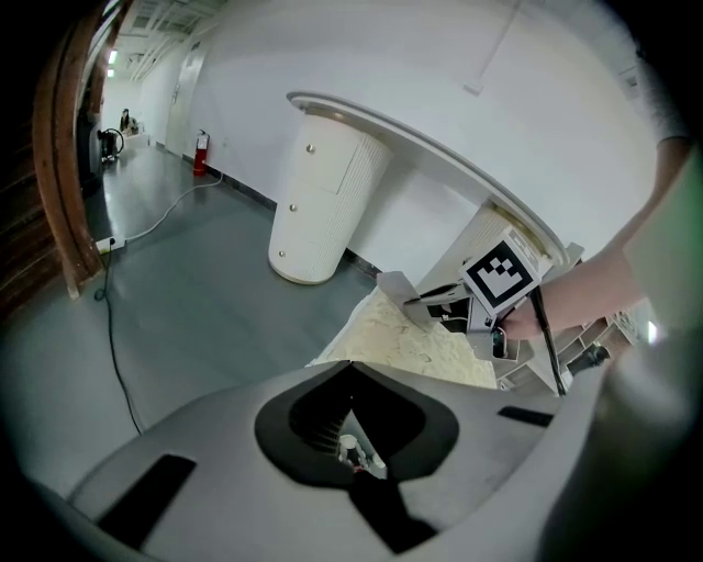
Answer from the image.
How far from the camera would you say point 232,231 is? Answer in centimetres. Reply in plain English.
It's 91.4 centimeters away.
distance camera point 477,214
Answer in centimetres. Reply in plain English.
About 48.4 centimeters.
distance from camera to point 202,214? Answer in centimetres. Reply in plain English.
I'd say 88.7 centimeters.
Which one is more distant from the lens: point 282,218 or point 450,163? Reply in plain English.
Point 282,218 is more distant.
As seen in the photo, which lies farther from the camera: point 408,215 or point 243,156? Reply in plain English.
Point 243,156 sits farther back.
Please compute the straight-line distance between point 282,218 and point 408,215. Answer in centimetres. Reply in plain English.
About 69.5 centimeters.
